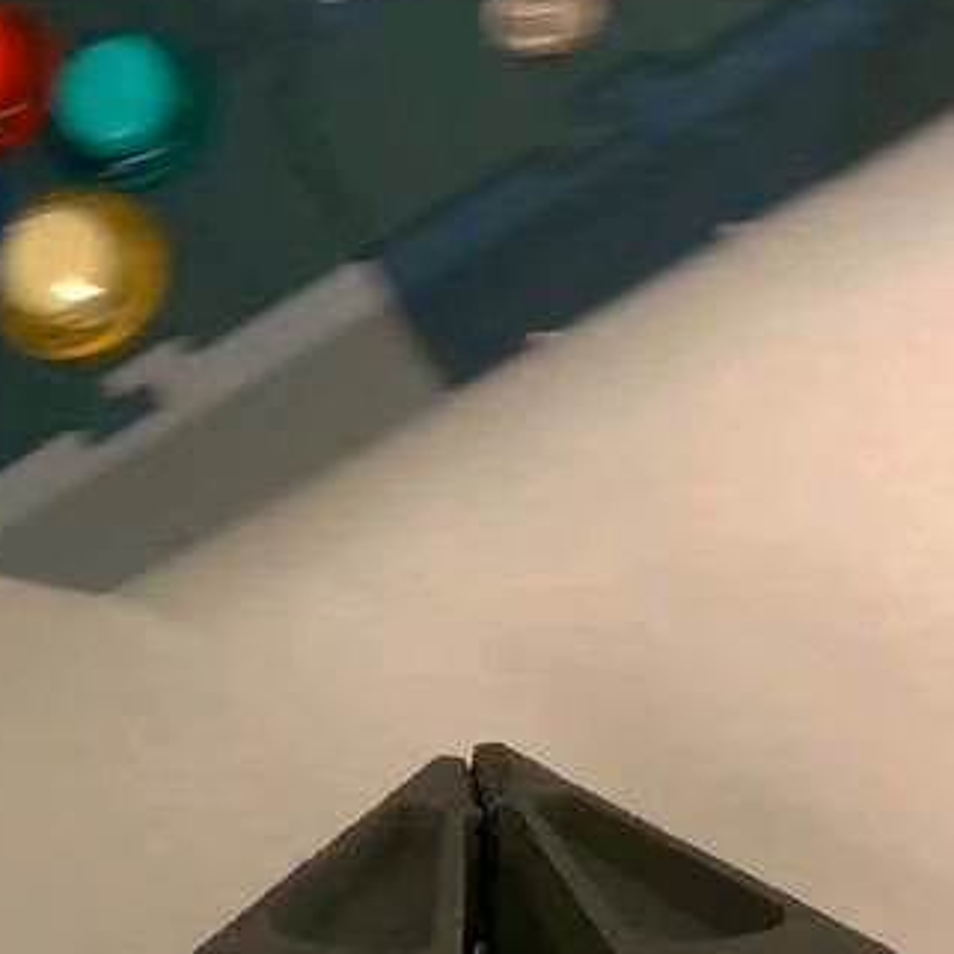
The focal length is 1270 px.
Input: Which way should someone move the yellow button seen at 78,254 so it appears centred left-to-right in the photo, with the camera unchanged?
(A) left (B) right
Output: (B)
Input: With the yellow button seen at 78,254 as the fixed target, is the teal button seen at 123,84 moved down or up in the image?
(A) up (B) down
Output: (B)
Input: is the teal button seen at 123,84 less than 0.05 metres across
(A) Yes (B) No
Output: (A)
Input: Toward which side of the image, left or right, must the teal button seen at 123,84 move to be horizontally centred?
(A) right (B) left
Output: (A)
